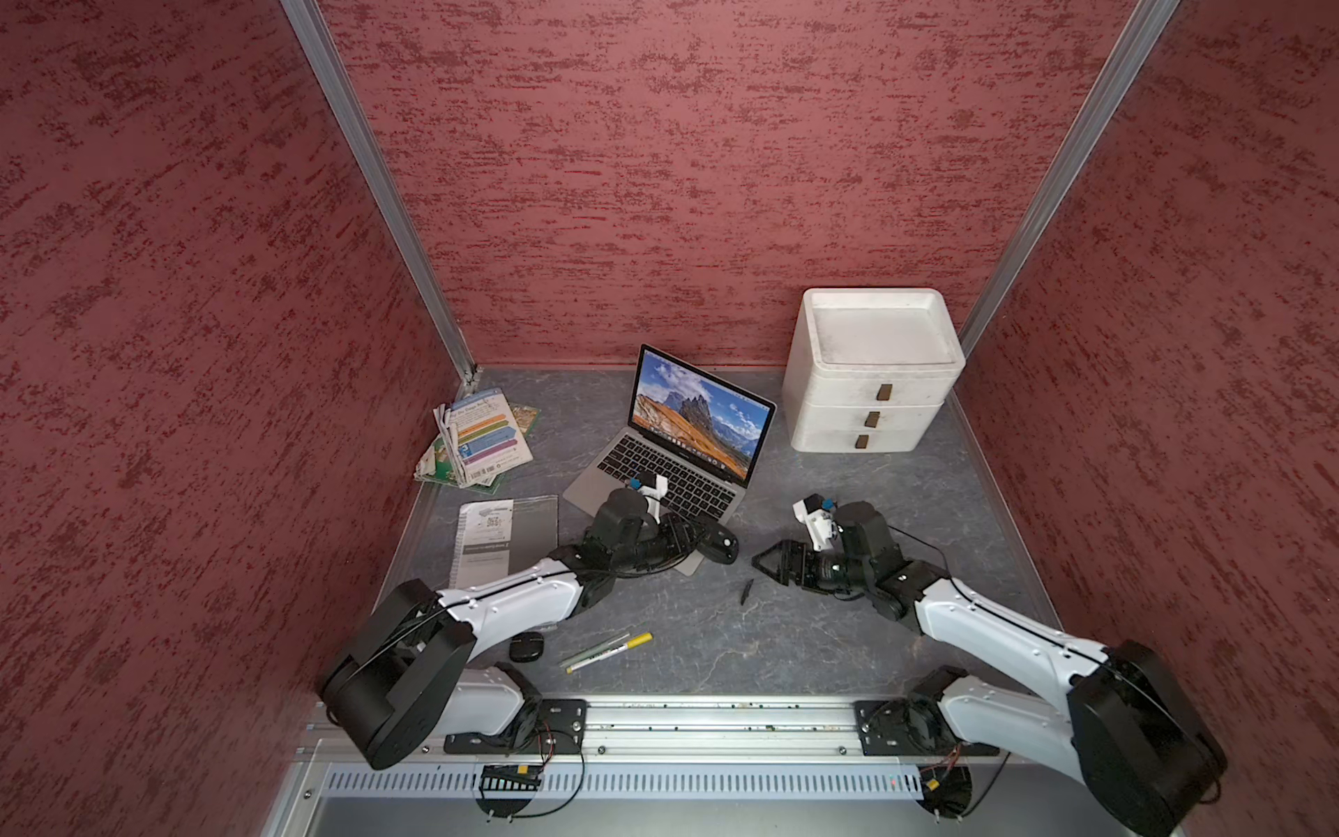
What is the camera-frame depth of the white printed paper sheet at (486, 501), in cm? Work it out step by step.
Edge pixels: (460, 503), (513, 499)
Physical span ≈ 9.7 cm
Span in the image = sqrt((513 - 460)^2 + (503 - 499)^2) = 53 px
Focal length ≈ 500 px
Depth = focal length * physical span / span in the image = 500 * 9.7 / 53 = 91.5 cm
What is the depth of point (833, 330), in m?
0.98
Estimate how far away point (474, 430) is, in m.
1.09
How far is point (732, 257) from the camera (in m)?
1.03
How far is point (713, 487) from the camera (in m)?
1.01
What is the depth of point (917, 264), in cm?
105.2
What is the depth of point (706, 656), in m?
0.82
